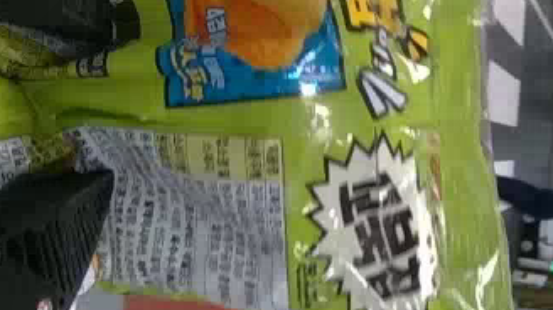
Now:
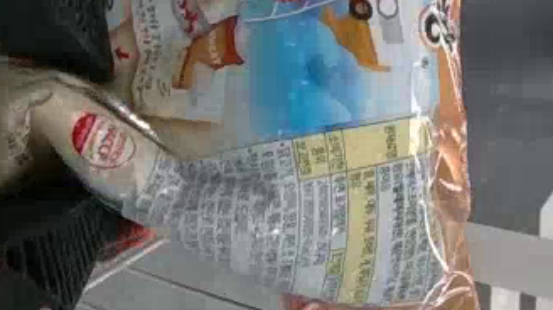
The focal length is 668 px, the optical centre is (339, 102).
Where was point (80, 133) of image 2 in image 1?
moved
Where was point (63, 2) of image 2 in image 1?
on the gripper
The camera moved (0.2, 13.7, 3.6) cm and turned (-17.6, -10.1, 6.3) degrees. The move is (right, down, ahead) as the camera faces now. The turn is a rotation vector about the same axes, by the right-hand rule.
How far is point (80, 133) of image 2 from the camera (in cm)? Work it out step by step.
In image 1: it moved, so can't triangulate
Depth ≈ 16.2 cm
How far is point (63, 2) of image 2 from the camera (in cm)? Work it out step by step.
In image 1: it moves with the camera, so can't triangulate
Depth ≈ 15.0 cm
